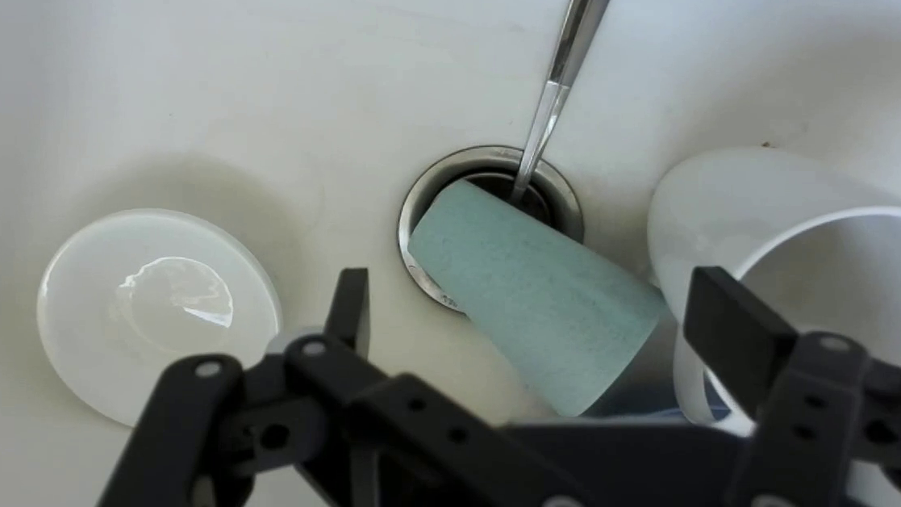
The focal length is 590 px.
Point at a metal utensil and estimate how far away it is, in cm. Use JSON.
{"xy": [571, 48], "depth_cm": 32.4}
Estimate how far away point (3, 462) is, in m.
0.322
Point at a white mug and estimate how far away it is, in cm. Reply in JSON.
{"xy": [722, 201], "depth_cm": 25.6}
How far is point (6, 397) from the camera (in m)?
0.332
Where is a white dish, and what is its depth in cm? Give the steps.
Position in the image: (156, 312)
Endpoints: (48, 356), (252, 254)
Apparent span = √((252 - 48)² + (356 - 254)²) = 228 px
Real span ≈ 13.6 cm
Distance = focal length × real span / apparent span = 590 × 13.6 / 228 = 35.2 cm
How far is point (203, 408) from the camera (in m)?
0.097
